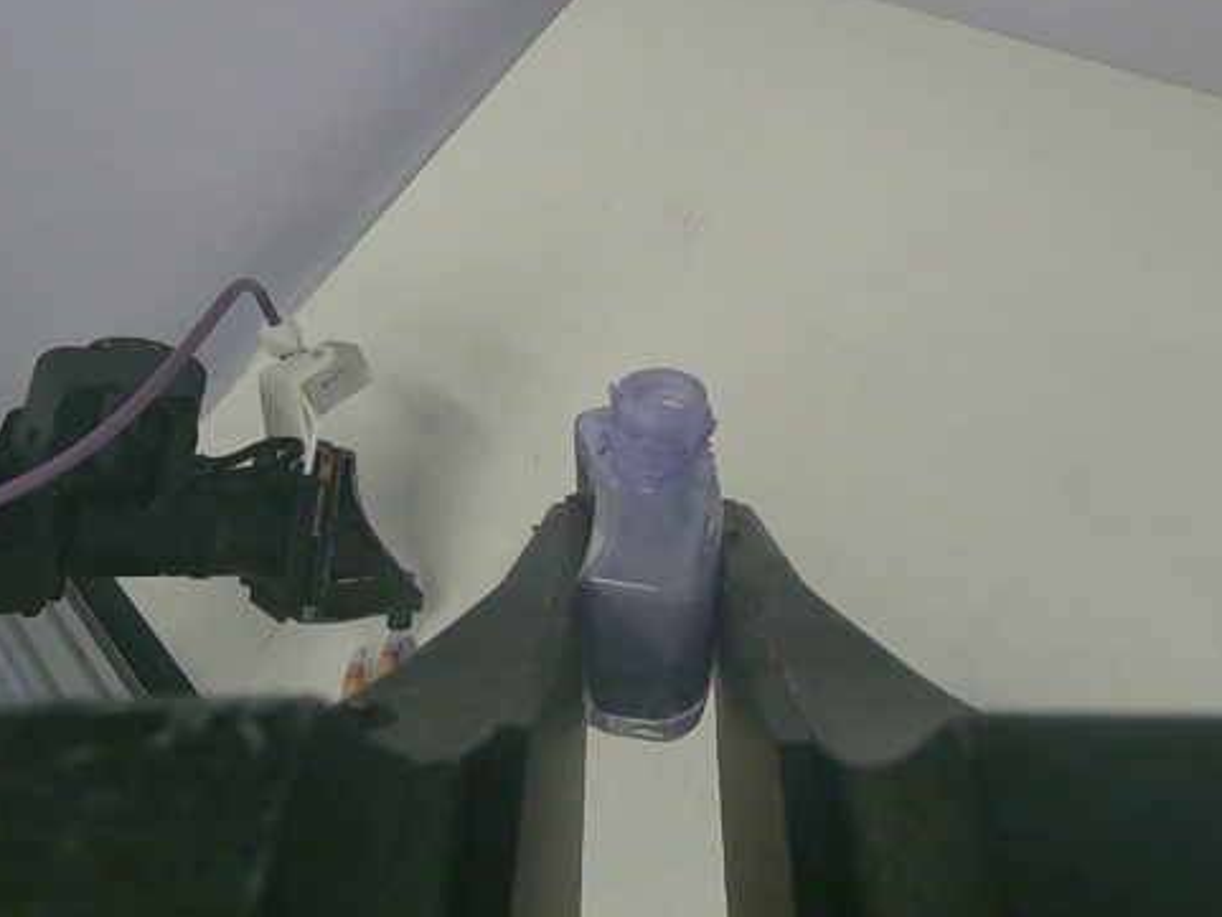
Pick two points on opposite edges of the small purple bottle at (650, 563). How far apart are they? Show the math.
Physical size ≈ 4.7 cm
Opposite edges: (645, 372), (656, 738)
Size in the image = √((656 − 645)² + (738 − 372)²) = 366 px
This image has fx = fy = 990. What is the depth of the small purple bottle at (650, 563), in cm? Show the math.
Depth = focal length × physical size / size in the image = 990 × 4.7 / 366 = 12.7 cm
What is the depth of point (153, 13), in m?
0.72
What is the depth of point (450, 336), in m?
0.75
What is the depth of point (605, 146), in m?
0.78
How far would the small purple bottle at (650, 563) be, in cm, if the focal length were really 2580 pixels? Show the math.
Depth = focal length × physical size / size in the image = 2580 × 4.7 / 366 = 33.1 cm
